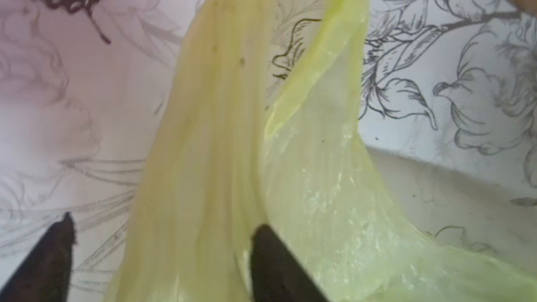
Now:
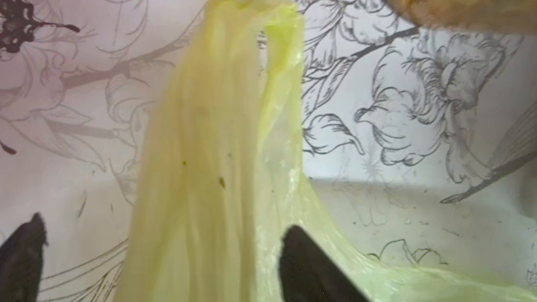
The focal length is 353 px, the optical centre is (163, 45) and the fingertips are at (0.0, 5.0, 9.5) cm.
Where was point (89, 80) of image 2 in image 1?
out of view
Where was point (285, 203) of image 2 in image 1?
[335, 156]
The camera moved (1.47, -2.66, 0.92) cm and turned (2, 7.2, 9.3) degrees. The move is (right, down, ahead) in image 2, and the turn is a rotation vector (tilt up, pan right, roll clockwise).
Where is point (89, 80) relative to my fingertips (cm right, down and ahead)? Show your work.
Same point in image 1: out of view, so can't triangulate
Estimated depth: about 13.0 cm
Right of the camera = (x - centre x) * depth / focal length = (89 - 163) * 13.0 / 353 = -2.7 cm
Down from the camera = (y - centre y) * depth / focal length = (80 - 45) * 13.0 / 353 = 1.3 cm
Offset = (right, down, depth) - fingertips = (-2.7, 1.3, 13.0) - (0.0, 5.0, 9.5) = (-2.7, -3.7, 3.5) cm
Is that point where the fingertips would close? no
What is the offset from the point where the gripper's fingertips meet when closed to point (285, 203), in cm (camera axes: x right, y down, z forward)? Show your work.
Same point in image 1: (335, 156)
Lens distortion: small
With the camera's turn undone = (335, 156) rotated by (-2, -7.2, -9.3) degrees = (300, 139)
Shift in y = 139 - 203 = -64 px
Pixels from centre = 139 - 45 = 94 px
Depth = (focal length * move down - pixels from centre * move ahead) / shift = (353 * (-2.66) - 94 * 0.92) / (-64) = (-938.98 - 86.48) / (-64) = -1025.46 / (-64) = 16.0 cm
Right of the camera: about 5.6 cm
Down from the camera: about 6.8 cm
Offset = (right, down, depth) - fingertips = (5.6, 6.8, 16.0) - (0.0, 5.0, 9.5) = (5.6, 1.8, 6.5) cm
Is that point where the fingertips would close? no
